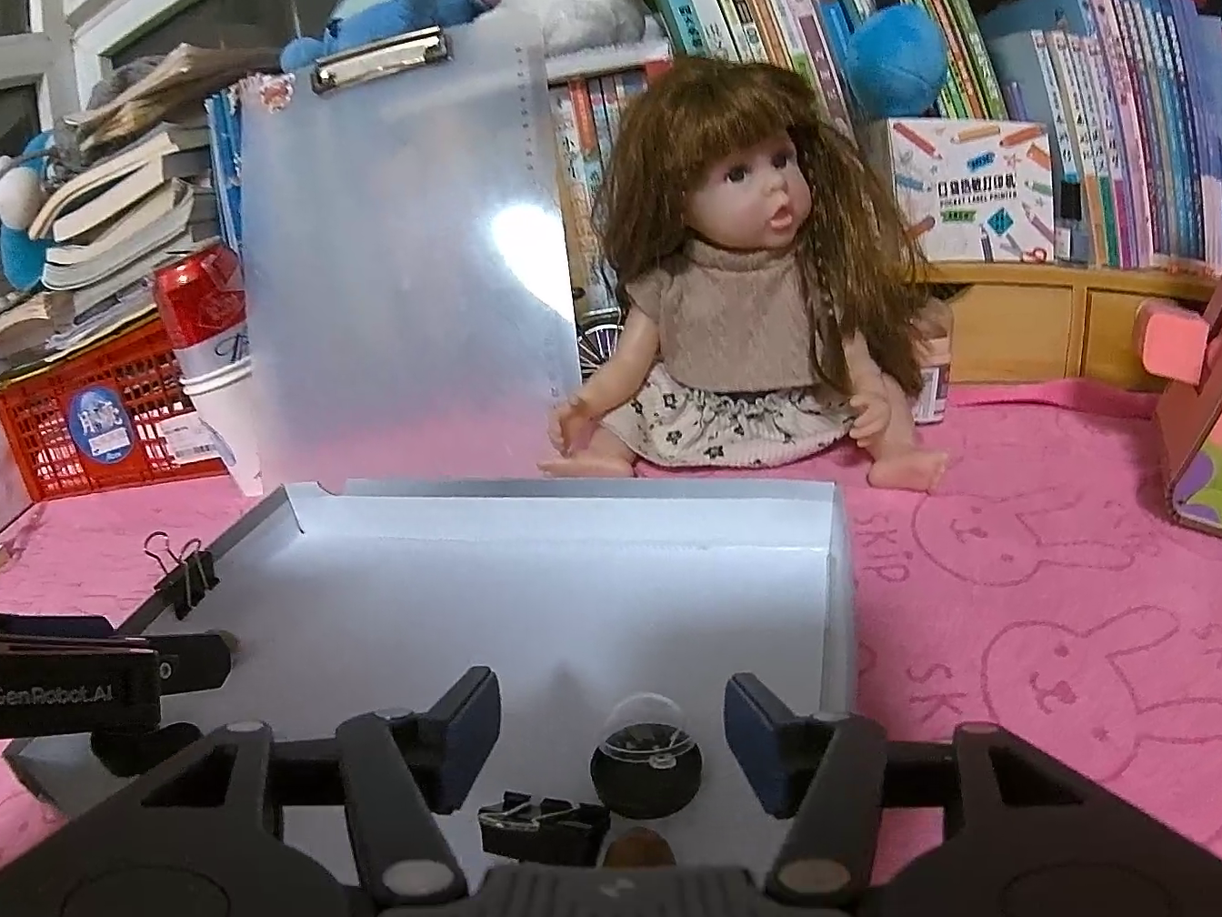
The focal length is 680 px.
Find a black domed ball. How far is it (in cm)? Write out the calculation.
Location: (646, 763)
Edge pixels: (591, 776), (702, 765)
Span in pixels = √((702 - 591)² + (776 - 765)²) = 112 px
Physical span ≈ 3.3 cm
Depth = focal length × physical span / span in pixels = 680 × 3.3 / 112 = 20.0 cm
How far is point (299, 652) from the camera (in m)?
0.27
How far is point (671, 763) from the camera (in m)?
0.19
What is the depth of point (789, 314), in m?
0.34
